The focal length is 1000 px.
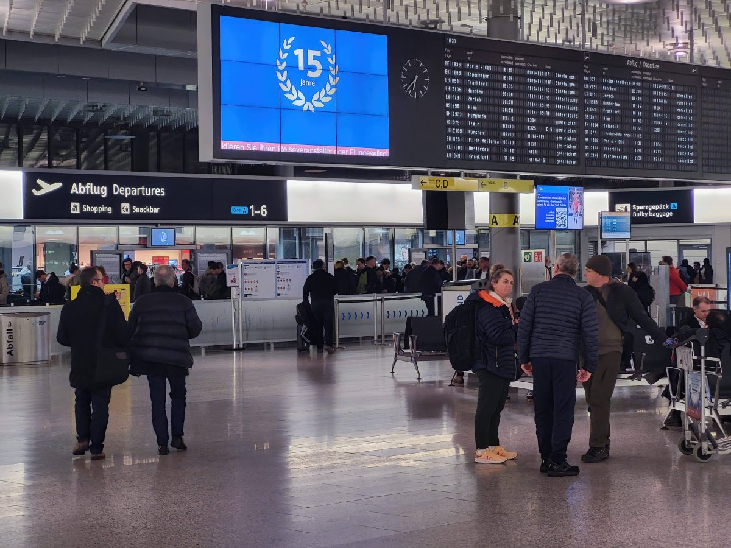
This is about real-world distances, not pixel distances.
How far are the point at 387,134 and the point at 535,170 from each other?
2370mm

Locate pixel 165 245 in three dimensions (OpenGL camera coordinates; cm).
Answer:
(-518, 74, -2591)

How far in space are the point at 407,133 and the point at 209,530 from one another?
23.8 ft

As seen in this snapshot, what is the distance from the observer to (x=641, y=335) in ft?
40.7

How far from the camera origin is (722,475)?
761 centimetres

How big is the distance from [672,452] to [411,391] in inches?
208

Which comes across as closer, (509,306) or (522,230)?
(509,306)

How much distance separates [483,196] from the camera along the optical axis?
99.0 ft

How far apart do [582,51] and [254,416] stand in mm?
6873

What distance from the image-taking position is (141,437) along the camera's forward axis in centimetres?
998

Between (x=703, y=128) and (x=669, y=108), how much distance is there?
0.71 metres

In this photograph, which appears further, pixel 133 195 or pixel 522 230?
pixel 522 230

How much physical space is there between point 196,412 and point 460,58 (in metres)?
5.58

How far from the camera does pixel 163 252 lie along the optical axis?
26266mm

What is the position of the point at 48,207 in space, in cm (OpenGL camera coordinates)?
(-760, 160, -2392)

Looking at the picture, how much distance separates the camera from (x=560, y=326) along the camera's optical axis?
7.64 meters

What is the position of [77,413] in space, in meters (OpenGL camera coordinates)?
(-2.59, -1.26, -8.97)

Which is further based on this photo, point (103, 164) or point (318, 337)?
point (103, 164)

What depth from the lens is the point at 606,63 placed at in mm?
14102

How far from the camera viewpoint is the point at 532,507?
6586 millimetres

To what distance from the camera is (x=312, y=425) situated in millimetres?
10461

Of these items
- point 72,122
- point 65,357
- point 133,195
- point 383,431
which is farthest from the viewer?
point 72,122

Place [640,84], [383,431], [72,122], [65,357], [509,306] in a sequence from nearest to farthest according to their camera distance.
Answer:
[509,306], [383,431], [640,84], [65,357], [72,122]
